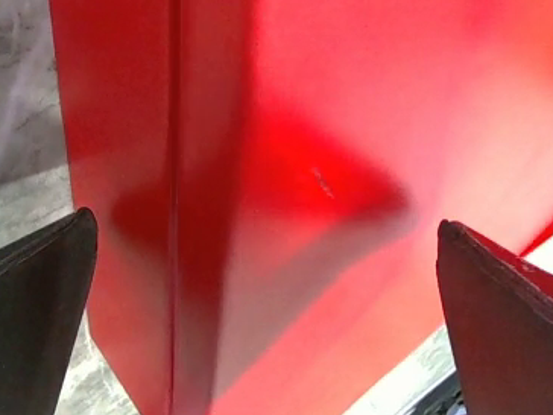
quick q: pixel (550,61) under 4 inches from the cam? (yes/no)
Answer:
no
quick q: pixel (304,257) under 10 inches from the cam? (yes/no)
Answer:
yes
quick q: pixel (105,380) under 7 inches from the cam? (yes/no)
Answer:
no
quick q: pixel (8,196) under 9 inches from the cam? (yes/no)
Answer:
yes
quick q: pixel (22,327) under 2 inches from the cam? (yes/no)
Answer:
no
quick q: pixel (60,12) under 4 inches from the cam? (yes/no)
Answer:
no
